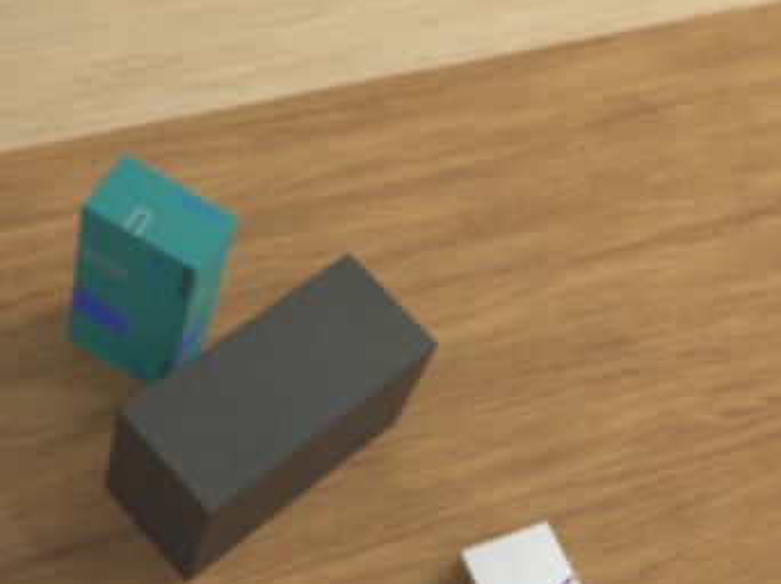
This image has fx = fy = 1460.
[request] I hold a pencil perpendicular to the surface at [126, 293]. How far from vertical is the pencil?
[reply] around 90 degrees
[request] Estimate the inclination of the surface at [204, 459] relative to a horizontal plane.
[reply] around 0 degrees
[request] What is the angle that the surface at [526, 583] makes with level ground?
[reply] around 0 degrees
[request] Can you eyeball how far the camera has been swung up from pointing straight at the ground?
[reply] around 35 degrees
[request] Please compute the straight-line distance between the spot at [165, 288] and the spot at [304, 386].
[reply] around 106 mm
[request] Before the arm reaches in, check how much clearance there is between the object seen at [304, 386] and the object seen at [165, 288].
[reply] around 26 mm
